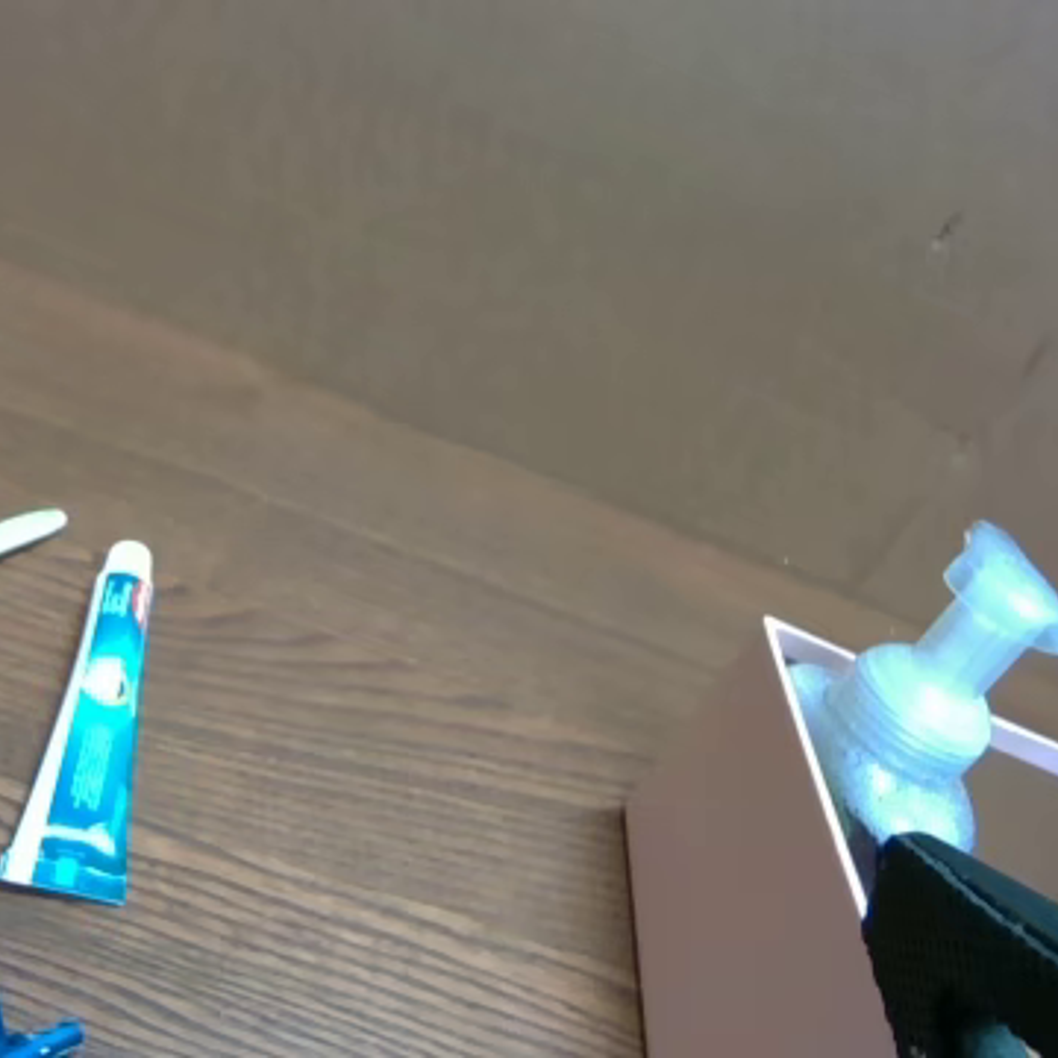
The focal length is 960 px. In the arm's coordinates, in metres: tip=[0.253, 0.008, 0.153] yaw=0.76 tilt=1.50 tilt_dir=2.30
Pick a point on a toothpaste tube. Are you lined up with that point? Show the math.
Toothpaste tube: pixel (66, 856)
Going straight down, the gripper lands: below the picture
Error right in the picture ≈ -0.035 m
Error up in the picture ≈ 0.113 m
Picture right, in the arm's axes = (cos(yaw), sin(yaw)) = (cos(0.76), sin(0.76)) = (0.725, 0.689)
Picture up, in the arm's axes = (-sin(yaw), cos(yaw)) = (-0.689, 0.725)
Move = error right × picture right + error up × picture up = -0.035 × (0.725, 0.689) + 0.113 × (-0.689, 0.725) = (-0.103, 0.058) m
Target = tip + move = (0.253, 0.008) + (-0.103, 0.058) = (0.150, 0.066) m
Distance to move = √((-0.103)² + 0.058²) = 0.118 m
Lined up (within 0.02 m)? 0.118 ≥ 0.02, so no
